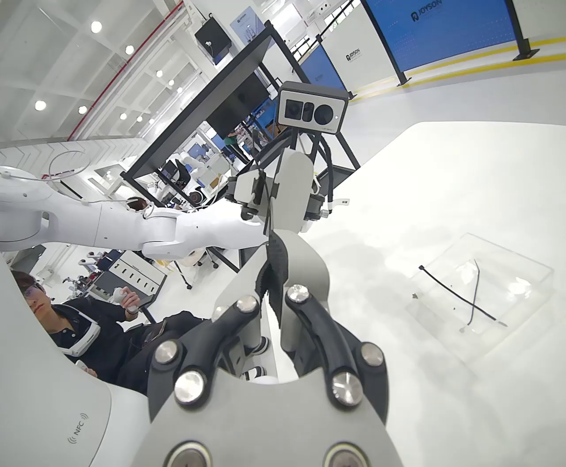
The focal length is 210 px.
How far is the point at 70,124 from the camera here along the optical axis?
11.742 ft

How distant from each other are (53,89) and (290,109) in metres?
4.485

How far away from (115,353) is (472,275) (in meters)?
1.255

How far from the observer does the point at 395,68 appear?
224.9 centimetres

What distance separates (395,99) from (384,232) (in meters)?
2.611

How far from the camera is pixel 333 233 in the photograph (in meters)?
0.483

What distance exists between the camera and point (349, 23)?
7.873 feet

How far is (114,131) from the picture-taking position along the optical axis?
4243 mm

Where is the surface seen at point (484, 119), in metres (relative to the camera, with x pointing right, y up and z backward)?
(1.260, 0.698, -1.150)

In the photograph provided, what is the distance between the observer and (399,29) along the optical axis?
6.193 ft

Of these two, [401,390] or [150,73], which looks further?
[150,73]

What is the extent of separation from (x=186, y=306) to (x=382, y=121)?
104.72 inches

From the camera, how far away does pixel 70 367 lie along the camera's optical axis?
30.6 cm

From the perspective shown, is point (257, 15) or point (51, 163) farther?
point (51, 163)

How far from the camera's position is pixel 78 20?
85.95 inches

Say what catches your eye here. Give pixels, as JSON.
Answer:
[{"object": "clear shallow tray", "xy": [522, 261]}, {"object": "strand", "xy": [269, 221]}]

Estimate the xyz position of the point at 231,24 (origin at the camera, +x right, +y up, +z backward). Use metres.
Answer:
(-0.543, 2.732, -2.570)

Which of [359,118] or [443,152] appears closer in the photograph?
[443,152]
